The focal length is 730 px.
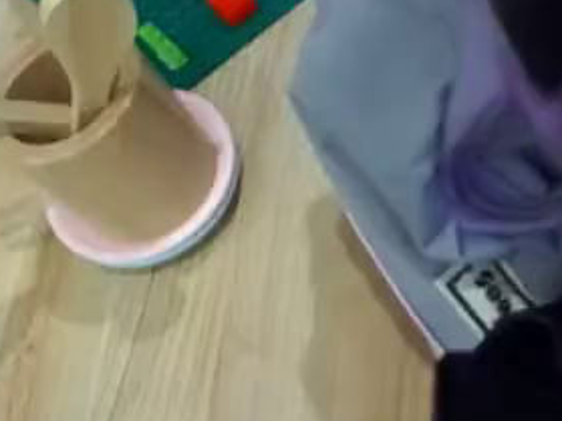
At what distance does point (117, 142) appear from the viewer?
10.13 inches

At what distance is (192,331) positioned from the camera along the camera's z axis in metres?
0.29

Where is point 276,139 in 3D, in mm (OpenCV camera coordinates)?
(-1, -30, 321)

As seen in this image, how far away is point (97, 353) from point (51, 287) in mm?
39

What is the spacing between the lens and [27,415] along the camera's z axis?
0.29 meters

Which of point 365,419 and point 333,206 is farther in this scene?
point 333,206

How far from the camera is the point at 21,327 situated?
0.31 metres

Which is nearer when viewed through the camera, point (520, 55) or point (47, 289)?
point (520, 55)

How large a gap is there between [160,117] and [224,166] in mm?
41

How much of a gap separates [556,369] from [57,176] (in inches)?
7.22

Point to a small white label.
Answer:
(488, 291)

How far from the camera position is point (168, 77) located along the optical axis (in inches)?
13.70

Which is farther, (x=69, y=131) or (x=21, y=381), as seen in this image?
(x=21, y=381)

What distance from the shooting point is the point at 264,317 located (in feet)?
0.93

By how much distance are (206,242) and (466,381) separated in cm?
18.4

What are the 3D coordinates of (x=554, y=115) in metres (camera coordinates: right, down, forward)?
(0.046, -0.016, 0.120)

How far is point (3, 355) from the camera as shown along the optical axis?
1.016 feet

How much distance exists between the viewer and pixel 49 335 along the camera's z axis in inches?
12.12
